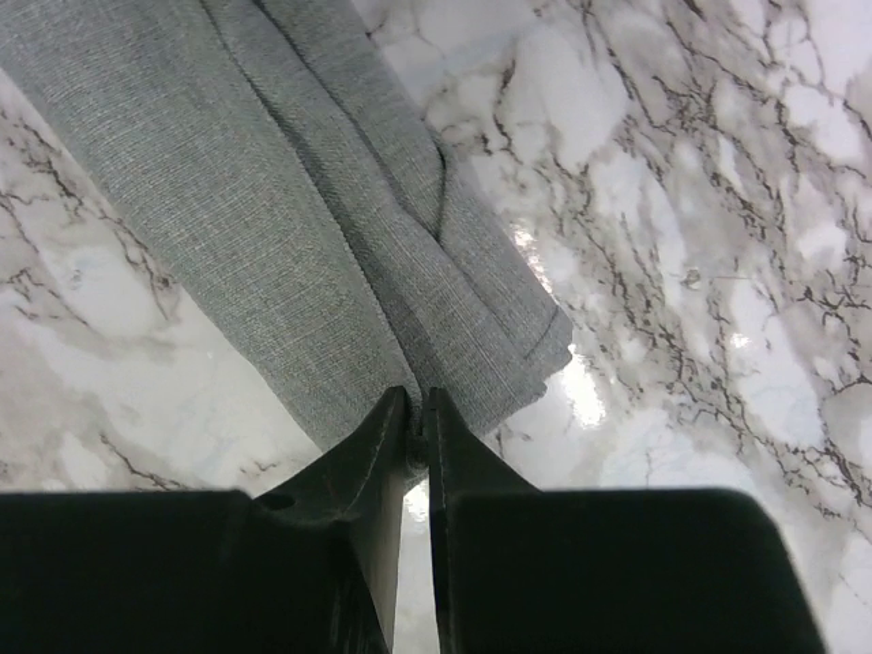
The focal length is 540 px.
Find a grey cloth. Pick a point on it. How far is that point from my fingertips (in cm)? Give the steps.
Where the fingertips would meet: pixel (417, 400), depth ~ 14.9 cm
Grey cloth: pixel (247, 130), depth ~ 15.3 cm
Forward = object depth - fingertip depth = 15.3 - 14.9 = 0.4 cm
Right of the fingertips ~ -4.9 cm
Down from the fingertips ~ -7.7 cm
Straight-line distance = sqrt(forward**2 + right**2 + down**2) = sqrt(0.4**2 + (-4.9)**2 + (-7.7)**2) = 9.1 cm
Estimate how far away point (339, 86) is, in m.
0.159
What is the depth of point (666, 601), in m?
0.030
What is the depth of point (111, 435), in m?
0.193
